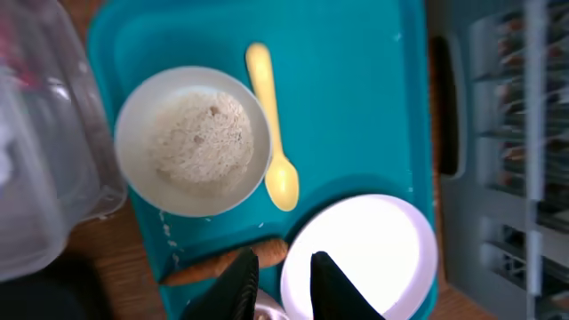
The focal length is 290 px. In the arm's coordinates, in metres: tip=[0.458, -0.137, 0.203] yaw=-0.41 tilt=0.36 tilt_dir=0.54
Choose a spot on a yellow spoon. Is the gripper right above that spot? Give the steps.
Yellow spoon: at (281, 177)
Going straight down, the gripper lands at: (242, 166)
Offset right in the picture ≈ 0.039 m
Offset up in the picture ≈ -0.014 m
Picture right, in the arm's axes = (cos(yaw), sin(yaw)) = (cos(-0.41), sin(-0.41)) = (0.917, -0.399)
Picture up, in the arm's axes = (-sin(yaw), cos(yaw)) = (0.399, 0.917)
Move = offset right × picture right + offset up × picture up = 0.039 × (0.917, -0.399) + (-0.014) × (0.399, 0.917) = (0.030, -0.028) m
Goal = tip + move = (0.458, -0.137) + (0.030, -0.028) = (0.488, -0.165) m
Length of the move = √(0.030² + (-0.028)²) = 0.041 m
Lined up (within 0.02 m)? 0.041 ≥ 0.02, so no
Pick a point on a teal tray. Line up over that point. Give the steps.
Teal tray: at (347, 45)
Going straight down, the gripper lands at: (242, 166)
Offset right in the picture ≈ 0.106 m
Offset up in the picture ≈ 0.116 m
Picture right, in the arm's axes = (cos(yaw), sin(yaw)) = (cos(-0.41), sin(-0.41)) = (0.917, -0.399)
Picture up, in the arm's axes = (-sin(yaw), cos(yaw)) = (0.399, 0.917)
Move = offset right × picture right + offset up × picture up = 0.106 × (0.917, -0.399) + 0.116 × (0.399, 0.917) = (0.143, 0.064) m
Goal = tip + move = (0.458, -0.137) + (0.143, 0.064) = (0.601, -0.073) m
Length of the move = √(0.143² + 0.064²) = 0.157 m
Lined up already (within 0.02 m)? 0.157 ≥ 0.02, so no
